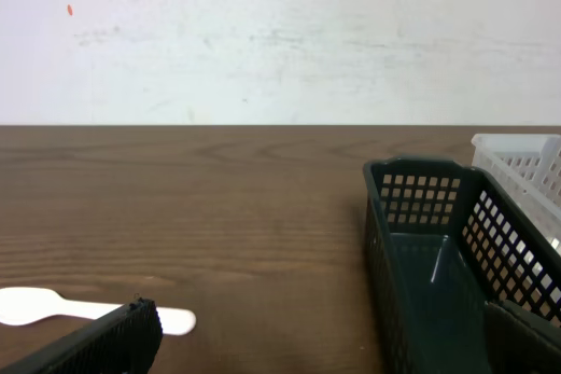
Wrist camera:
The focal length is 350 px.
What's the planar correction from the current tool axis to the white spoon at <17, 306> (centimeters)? left: 23.5 cm, down: 12.6 cm
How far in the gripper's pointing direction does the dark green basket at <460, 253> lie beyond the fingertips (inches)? 9.1 in
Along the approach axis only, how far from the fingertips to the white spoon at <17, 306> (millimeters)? 134 mm
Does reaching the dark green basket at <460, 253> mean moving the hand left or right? right
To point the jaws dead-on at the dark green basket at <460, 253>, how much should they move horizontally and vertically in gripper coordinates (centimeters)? right: 15.0 cm, down: 14.4 cm
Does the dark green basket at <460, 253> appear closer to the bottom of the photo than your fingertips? no
